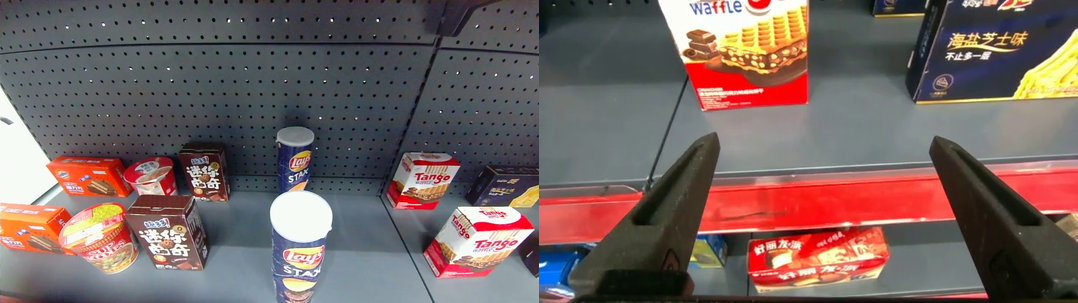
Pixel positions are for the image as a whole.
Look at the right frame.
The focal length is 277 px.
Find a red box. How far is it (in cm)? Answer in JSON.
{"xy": [818, 257], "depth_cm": 46.6}
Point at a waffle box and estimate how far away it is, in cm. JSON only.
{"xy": [745, 51], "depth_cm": 21.3}
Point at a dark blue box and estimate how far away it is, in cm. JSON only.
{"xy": [993, 51], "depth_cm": 21.8}
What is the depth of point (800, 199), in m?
0.21
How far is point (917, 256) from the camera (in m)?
0.57
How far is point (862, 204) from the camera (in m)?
0.21
